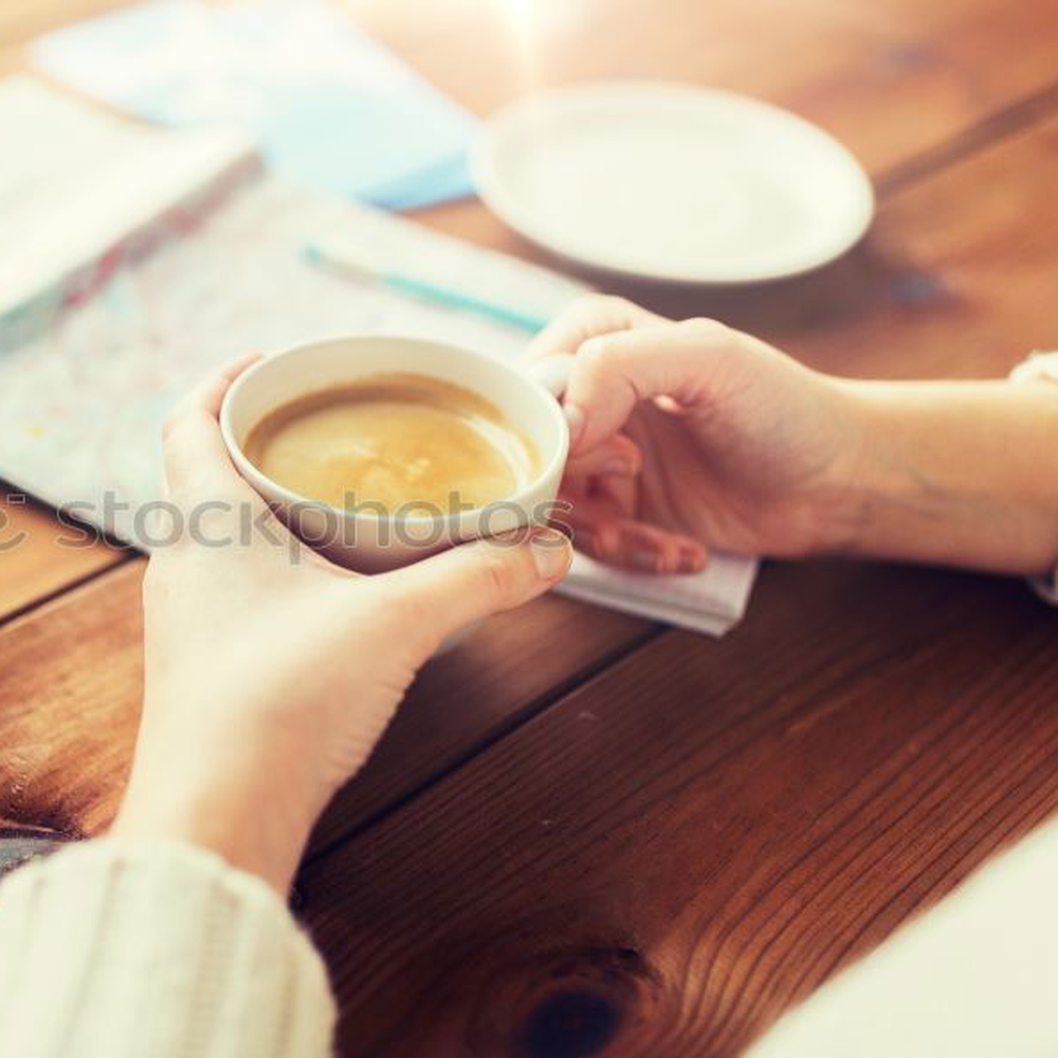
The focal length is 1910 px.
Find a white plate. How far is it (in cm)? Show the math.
Pixel: (673, 181)
Edge pixels: (473, 156), (869, 209)
Apparent size = sqrt((869 - 473)**2 + (209 - 156)**2) = 400 px
True size ~ 15.6 cm
Depth = focal length * true size / apparent size = 1910 * 15.6 / 400 = 74.5 cm
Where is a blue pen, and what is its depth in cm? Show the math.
Pixel: (418, 288)
Edge pixels: (304, 250), (546, 325)
Apparent size = sqrt((546 - 304)**2 + (325 - 250)**2) = 253 px
True size ~ 9.2 cm
Depth = focal length * true size / apparent size = 1910 * 9.2 / 253 = 69.5 cm
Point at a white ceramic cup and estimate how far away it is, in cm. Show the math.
Pixel: (405, 525)
Edge pixels: (220, 429), (566, 461)
Apparent size = sqrt((566 - 220)**2 + (461 - 429)**2) = 347 px
True size ~ 9.8 cm
Depth = focal length * true size / apparent size = 1910 * 9.8 / 347 = 53.9 cm
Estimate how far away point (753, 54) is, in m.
0.854
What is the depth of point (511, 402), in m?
0.553
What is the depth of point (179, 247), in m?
0.713
